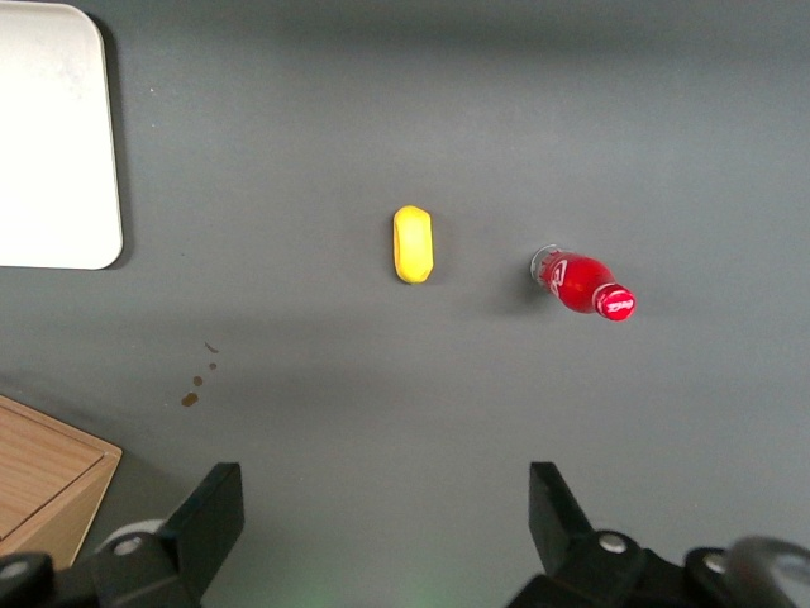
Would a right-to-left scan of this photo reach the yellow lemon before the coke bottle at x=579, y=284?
No
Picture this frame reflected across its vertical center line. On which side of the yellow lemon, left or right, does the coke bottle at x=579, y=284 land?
Left
